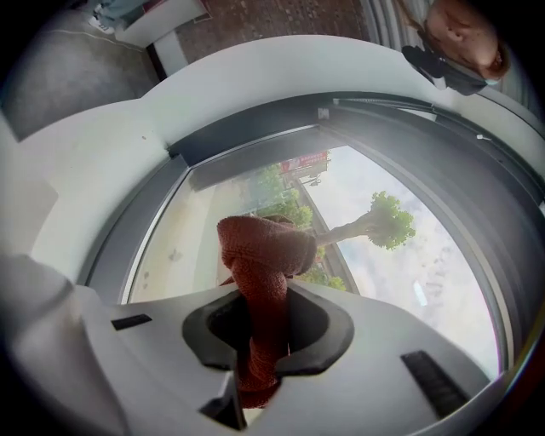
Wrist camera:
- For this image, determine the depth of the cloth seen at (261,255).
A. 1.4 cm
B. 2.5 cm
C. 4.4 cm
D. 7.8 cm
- D. 7.8 cm
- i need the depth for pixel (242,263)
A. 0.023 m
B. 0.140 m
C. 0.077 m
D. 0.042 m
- C. 0.077 m
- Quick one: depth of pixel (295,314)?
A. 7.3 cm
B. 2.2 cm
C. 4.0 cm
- A. 7.3 cm
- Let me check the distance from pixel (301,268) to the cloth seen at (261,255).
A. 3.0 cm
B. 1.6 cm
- A. 3.0 cm
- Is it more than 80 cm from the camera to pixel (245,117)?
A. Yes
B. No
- B. No
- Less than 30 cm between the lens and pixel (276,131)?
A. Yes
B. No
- B. No
